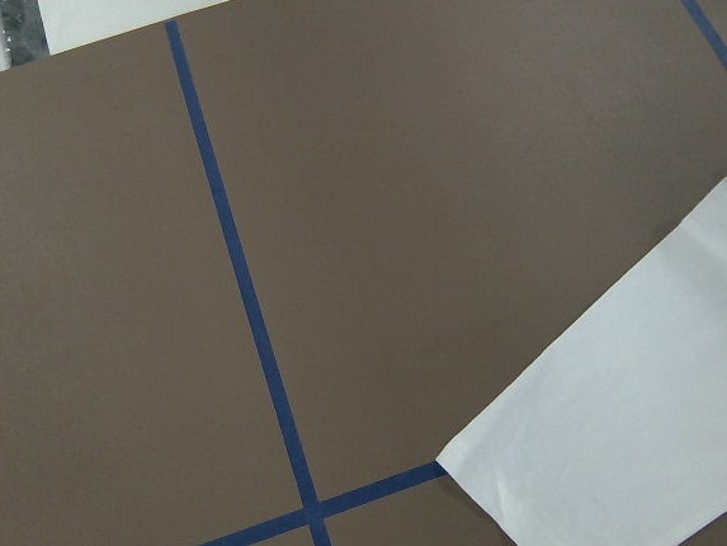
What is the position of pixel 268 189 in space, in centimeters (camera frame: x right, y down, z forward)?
(-7.0, -6.1, 43.6)

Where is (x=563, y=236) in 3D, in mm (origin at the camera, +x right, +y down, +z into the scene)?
(141, -25, 417)

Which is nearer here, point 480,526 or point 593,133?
point 480,526

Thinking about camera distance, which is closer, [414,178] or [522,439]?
[522,439]

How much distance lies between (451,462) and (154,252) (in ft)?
0.824

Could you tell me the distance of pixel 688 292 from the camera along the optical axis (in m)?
0.401

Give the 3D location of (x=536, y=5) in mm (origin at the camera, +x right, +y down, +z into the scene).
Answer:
(138, -214, 479)

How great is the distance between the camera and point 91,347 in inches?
15.85

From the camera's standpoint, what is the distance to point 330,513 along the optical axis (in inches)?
14.38

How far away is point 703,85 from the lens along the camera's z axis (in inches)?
17.77

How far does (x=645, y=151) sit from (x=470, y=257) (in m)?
0.154

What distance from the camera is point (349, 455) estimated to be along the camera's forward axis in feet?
1.232

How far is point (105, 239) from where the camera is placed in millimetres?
427

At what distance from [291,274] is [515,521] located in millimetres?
216

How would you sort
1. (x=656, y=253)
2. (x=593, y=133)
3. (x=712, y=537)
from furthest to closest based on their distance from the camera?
(x=593, y=133), (x=656, y=253), (x=712, y=537)

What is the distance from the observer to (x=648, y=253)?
41.2cm

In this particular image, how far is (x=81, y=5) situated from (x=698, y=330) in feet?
2.027

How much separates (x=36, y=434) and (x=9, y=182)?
192 mm

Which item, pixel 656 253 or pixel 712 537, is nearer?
pixel 712 537

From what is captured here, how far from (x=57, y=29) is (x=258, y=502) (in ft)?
1.622

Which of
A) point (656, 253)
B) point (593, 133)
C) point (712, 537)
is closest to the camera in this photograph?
point (712, 537)

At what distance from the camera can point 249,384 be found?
1.285 ft

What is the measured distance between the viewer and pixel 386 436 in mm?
379
